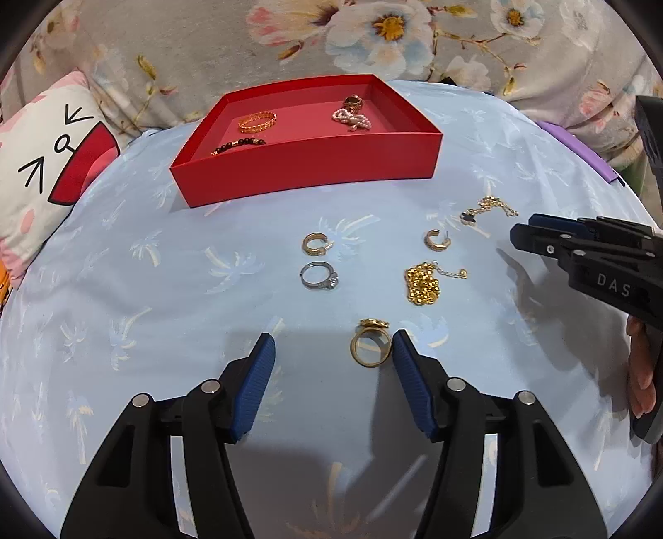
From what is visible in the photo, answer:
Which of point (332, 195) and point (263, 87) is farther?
point (263, 87)

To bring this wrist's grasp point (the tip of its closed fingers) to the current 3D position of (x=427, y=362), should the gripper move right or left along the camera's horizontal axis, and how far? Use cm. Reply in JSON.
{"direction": "right", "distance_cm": 3.7}

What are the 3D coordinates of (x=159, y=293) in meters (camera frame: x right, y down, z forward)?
(-0.122, 0.018, 0.151)

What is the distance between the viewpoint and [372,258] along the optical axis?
0.162 m

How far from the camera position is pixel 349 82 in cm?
32.5

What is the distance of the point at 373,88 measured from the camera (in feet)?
1.057

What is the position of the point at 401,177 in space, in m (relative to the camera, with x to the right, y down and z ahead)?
(0.064, -0.084, 0.218)

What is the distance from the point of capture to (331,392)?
110mm

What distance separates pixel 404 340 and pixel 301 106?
0.381 meters

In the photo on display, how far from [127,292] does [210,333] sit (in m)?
0.095

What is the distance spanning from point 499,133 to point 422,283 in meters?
0.356

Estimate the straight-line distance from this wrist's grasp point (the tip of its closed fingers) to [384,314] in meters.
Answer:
0.031

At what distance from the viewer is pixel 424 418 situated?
6.6 cm

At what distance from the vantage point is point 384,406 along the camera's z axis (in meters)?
0.104

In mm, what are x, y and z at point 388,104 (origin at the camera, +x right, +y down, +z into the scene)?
(76, -219, 282)

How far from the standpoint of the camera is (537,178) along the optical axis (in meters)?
0.231

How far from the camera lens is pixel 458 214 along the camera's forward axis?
187mm

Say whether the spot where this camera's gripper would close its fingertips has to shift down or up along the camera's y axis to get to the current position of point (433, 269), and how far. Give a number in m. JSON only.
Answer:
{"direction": "up", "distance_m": 0.034}

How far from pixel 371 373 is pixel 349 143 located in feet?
0.544

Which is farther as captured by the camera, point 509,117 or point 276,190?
point 509,117

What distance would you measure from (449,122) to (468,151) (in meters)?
0.087

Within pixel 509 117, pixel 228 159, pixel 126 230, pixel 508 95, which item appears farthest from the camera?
pixel 508 95

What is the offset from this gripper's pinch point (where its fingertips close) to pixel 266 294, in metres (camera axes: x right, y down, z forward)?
(-0.039, -0.020, 0.018)

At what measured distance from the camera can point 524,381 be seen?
10.1 centimetres

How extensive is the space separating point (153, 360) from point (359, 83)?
436 mm

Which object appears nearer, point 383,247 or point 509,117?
point 383,247

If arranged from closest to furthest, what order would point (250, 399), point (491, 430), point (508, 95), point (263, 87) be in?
1. point (491, 430)
2. point (250, 399)
3. point (263, 87)
4. point (508, 95)
